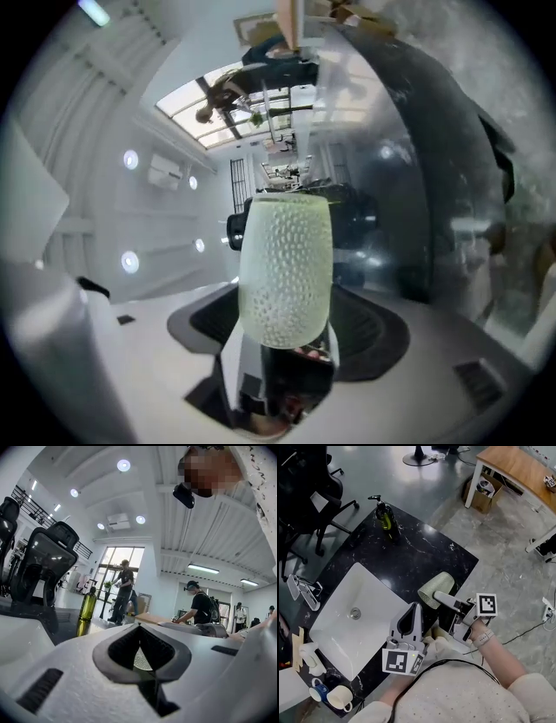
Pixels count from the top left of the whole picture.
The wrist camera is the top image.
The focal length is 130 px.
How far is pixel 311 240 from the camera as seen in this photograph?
3.12 inches

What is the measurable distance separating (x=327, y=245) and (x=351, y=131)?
7.52 inches

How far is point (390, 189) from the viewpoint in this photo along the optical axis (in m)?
0.108

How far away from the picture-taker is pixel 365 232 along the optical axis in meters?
0.146

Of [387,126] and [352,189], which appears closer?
[387,126]

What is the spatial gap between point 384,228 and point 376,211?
0.022m

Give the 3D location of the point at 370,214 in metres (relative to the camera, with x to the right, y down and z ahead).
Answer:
(0.107, -0.006, 0.137)

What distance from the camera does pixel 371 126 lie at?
119 millimetres

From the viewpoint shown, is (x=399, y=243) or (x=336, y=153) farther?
(x=336, y=153)

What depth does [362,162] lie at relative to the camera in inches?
5.69

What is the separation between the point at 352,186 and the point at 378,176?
0.160ft

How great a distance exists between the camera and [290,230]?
7.8 cm

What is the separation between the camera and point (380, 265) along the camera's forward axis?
0.119 metres

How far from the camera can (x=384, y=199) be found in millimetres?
116

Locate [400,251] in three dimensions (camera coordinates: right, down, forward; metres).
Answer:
(0.115, 0.031, 0.098)

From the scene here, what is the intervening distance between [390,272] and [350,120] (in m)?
0.222
